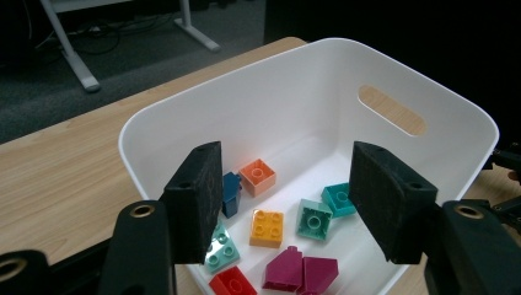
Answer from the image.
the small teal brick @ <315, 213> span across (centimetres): 3
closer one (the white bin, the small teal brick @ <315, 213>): small teal brick
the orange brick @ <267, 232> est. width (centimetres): 3
